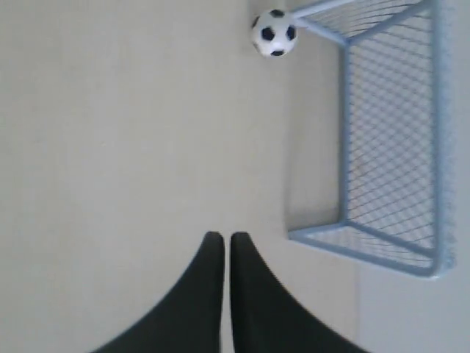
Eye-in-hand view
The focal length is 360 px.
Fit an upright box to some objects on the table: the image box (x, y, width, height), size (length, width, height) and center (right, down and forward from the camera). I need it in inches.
black and white soccer ball: [252, 9, 45, 48], [1.4, 1.2, 0.8], [1.2, -4.6, 11.6] in

